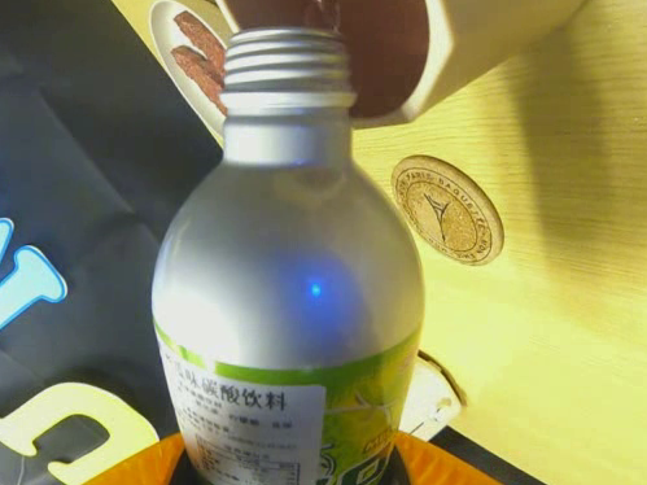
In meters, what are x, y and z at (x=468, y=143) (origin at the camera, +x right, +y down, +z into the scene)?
(0.088, -0.069, 0.242)

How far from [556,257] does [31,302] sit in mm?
685

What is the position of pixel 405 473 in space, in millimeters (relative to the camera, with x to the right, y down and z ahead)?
(25, 77, 106)

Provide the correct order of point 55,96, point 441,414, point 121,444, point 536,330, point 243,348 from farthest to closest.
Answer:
point 121,444, point 55,96, point 441,414, point 536,330, point 243,348

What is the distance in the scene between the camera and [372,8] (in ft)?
0.423

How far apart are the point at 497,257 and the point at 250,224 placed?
0.256m

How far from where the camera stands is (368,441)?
0.092 m

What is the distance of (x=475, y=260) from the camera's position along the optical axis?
1.019ft

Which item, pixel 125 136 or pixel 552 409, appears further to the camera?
pixel 125 136

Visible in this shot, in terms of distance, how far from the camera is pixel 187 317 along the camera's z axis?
78 mm

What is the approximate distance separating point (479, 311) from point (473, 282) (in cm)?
4.3

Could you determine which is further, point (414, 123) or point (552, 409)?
point (552, 409)

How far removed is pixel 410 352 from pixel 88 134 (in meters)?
0.634

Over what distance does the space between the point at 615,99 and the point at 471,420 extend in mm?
540

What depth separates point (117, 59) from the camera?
55.2 cm

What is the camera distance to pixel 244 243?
7.6cm

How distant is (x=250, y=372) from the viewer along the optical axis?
0.249ft

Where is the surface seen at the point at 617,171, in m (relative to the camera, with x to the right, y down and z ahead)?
(0.147, -0.043, 0.172)

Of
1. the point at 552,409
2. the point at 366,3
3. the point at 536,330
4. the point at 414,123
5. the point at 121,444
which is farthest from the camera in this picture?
the point at 121,444

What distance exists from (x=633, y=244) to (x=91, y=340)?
69.7 cm

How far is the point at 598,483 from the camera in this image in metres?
0.336

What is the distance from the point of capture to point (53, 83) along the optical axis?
0.520 meters

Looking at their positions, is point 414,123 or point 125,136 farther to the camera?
point 125,136
